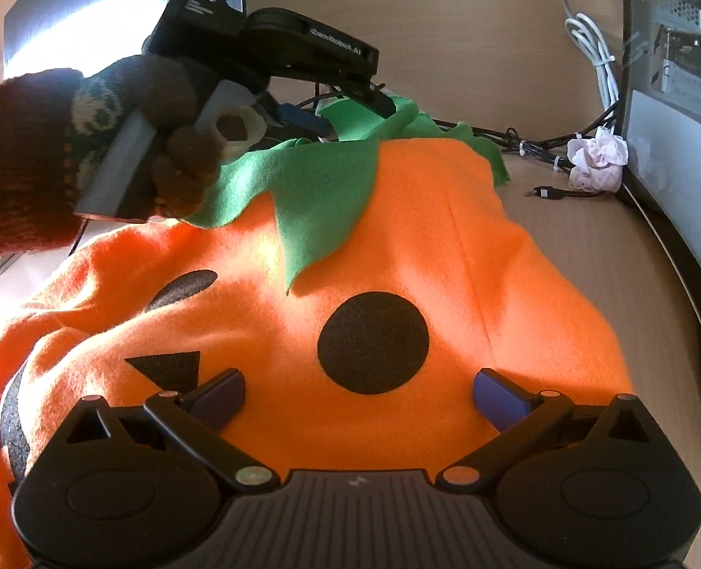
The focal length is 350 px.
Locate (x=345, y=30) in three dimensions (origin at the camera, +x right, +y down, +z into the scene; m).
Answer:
(-0.006, -0.342, 0.407)

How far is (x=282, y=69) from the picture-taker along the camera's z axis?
7.41 inches

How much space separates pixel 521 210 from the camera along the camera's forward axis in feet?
0.94

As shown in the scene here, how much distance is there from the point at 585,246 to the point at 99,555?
0.31 metres

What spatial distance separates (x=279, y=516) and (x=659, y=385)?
0.20 metres

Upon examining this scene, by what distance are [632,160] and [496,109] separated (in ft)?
0.62

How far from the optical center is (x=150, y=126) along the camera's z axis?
148mm

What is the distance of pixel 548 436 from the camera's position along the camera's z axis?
0.07m

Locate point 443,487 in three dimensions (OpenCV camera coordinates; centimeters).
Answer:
(1.7, 3.6, 5.7)

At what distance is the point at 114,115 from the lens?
0.14 m

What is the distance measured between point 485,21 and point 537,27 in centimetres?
6.4

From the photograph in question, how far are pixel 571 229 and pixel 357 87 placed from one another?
0.652 ft

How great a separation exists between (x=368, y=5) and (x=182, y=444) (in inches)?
19.94

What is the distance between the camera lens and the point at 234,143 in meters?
0.19

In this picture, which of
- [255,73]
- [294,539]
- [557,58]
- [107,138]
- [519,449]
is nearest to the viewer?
[294,539]

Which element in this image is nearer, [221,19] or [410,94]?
[221,19]

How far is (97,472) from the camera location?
0.05m

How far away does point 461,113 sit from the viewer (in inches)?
16.71

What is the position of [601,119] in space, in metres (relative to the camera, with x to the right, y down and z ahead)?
(0.297, -0.204, 0.331)

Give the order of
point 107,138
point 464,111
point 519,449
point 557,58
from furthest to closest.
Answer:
1. point 464,111
2. point 557,58
3. point 107,138
4. point 519,449

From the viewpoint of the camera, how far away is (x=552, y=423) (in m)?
0.07

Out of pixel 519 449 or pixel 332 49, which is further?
pixel 332 49

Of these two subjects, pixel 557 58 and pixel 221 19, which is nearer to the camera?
pixel 221 19
